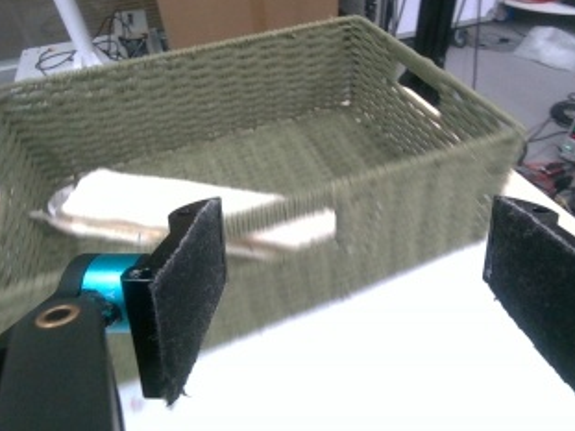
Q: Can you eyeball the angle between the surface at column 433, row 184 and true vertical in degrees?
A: 0
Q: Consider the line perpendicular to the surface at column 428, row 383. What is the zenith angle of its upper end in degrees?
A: 0
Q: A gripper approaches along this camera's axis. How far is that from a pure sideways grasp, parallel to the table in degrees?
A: 45
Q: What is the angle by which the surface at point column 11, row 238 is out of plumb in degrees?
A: 2
